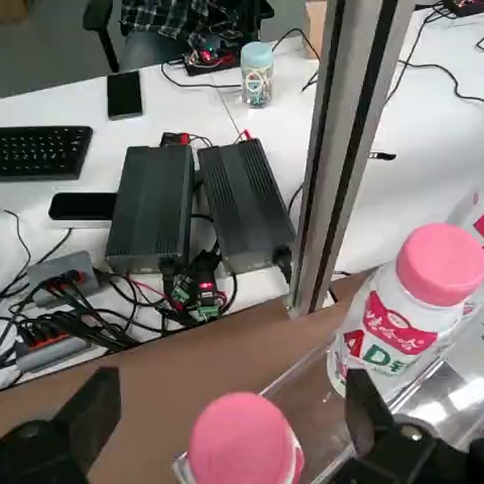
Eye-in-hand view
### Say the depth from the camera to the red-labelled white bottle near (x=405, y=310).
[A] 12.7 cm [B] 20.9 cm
[B]

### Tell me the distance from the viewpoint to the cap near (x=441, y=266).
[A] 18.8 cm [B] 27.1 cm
[A]

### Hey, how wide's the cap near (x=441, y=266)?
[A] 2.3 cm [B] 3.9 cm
[B]

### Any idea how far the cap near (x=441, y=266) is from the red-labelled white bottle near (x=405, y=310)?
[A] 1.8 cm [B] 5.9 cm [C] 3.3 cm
[C]

